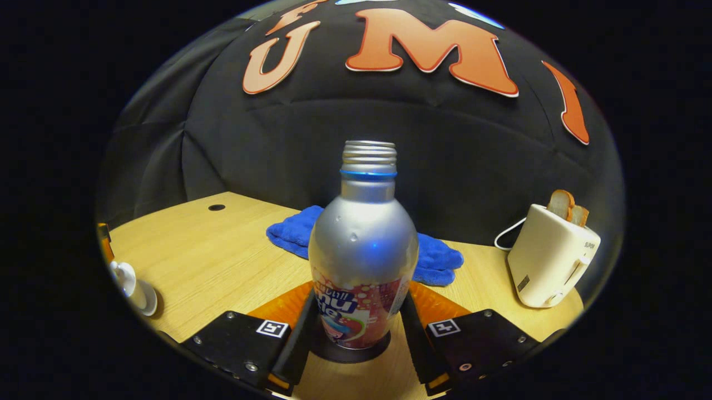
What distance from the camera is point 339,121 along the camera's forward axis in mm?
329

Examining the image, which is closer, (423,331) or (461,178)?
(423,331)

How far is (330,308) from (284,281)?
5.88 inches

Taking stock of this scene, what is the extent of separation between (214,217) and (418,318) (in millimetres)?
487

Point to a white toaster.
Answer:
(550, 261)

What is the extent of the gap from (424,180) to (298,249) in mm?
271

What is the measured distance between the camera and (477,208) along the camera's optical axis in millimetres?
316

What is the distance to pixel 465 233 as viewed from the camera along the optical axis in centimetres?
34.9

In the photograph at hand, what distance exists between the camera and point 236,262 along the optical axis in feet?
0.721

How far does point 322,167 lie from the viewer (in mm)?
389

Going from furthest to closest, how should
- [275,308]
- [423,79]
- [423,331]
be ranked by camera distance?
1. [423,79]
2. [275,308]
3. [423,331]

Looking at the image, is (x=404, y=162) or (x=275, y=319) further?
(x=404, y=162)

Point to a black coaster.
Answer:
(349, 351)

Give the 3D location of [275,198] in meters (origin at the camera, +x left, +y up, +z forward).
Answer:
(0.240, 0.020, 0.480)

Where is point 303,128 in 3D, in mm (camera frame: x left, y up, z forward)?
(124, 198, 360)

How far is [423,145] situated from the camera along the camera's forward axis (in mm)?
302

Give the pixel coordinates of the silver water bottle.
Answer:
(362, 250)

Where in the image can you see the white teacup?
(132, 287)

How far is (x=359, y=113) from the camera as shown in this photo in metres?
0.309

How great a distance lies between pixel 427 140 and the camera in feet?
0.969

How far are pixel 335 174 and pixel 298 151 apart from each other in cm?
11.3
